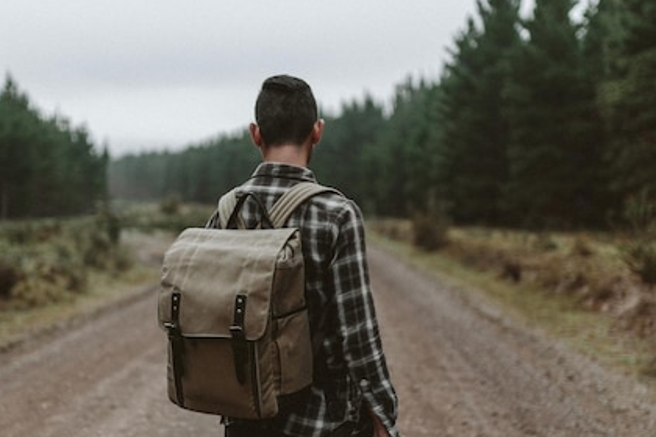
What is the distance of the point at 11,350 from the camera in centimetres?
860

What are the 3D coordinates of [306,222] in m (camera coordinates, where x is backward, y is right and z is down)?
(-2.03, -0.06, 0.01)

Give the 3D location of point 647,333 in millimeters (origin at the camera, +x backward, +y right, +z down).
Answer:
(-9106, 4139, 1503)

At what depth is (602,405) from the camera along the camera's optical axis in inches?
251

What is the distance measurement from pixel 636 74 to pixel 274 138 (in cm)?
1976

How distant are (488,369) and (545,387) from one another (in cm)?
88

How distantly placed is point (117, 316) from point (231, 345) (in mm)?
10367

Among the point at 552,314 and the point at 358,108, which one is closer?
the point at 552,314

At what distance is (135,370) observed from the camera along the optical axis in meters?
7.52

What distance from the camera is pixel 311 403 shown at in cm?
205

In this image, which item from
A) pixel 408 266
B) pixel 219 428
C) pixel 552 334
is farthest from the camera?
pixel 408 266

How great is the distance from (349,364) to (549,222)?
25253mm

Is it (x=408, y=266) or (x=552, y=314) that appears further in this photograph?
(x=408, y=266)

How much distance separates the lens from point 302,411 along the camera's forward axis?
6.67 feet

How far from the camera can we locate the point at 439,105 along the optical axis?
3551 centimetres

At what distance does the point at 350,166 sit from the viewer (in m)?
74.5

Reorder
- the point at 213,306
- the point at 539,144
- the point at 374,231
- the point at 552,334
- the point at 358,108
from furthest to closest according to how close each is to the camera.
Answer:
the point at 358,108, the point at 374,231, the point at 539,144, the point at 552,334, the point at 213,306

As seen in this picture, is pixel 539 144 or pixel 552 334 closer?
pixel 552 334

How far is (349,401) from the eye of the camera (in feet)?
6.91

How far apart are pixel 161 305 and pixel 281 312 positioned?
379 mm

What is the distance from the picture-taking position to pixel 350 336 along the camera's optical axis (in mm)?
2034

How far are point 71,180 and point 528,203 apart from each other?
52.7m

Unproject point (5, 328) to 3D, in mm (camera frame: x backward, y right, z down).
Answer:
(-9980, -4942, 1682)
